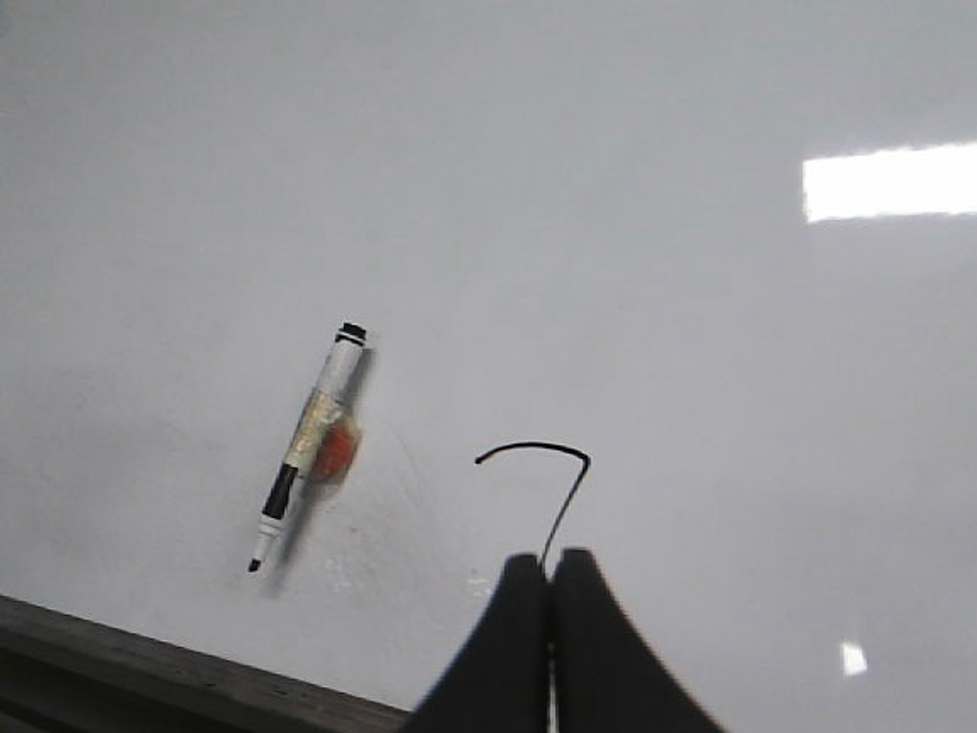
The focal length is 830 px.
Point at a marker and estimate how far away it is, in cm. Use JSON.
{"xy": [325, 407], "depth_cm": 42.9}
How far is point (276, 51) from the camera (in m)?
0.547
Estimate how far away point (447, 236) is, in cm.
45.0
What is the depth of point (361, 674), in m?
0.406
